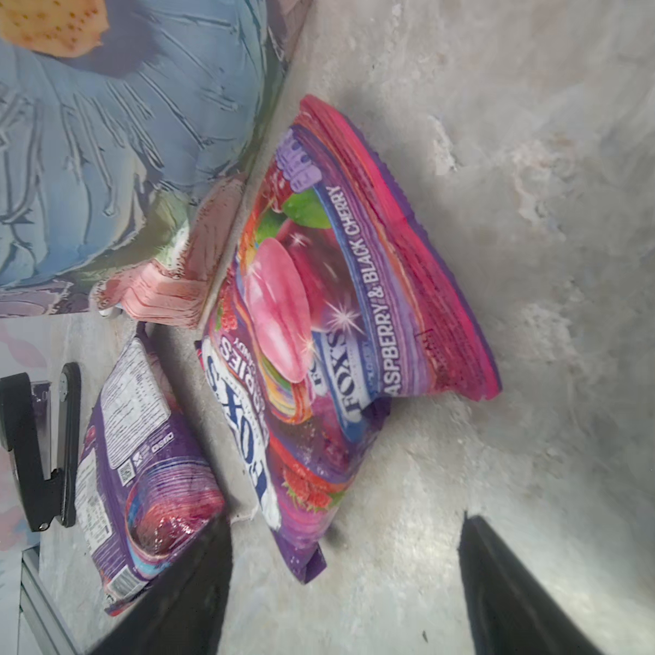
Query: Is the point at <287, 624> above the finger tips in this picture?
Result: No.
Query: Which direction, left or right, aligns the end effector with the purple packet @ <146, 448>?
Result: left
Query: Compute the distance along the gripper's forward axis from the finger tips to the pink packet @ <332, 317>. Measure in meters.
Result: Approximately 0.042 m.
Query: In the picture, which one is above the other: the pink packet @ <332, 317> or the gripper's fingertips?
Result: The pink packet @ <332, 317>.
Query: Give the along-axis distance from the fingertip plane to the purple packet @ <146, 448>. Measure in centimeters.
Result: 11.3 cm forward.
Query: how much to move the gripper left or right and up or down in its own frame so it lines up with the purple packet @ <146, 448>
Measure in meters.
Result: 0.122 m left and 0.079 m down.
